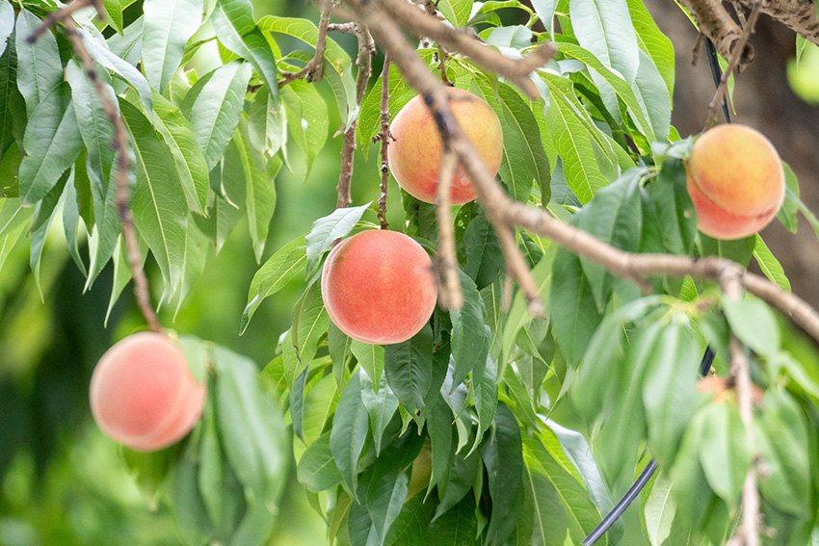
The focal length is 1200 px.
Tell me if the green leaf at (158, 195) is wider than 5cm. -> no
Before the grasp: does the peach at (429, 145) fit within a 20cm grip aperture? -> yes
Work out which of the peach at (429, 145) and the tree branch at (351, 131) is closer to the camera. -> The peach, I think.
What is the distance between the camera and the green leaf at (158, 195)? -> Roughly 81.1cm.
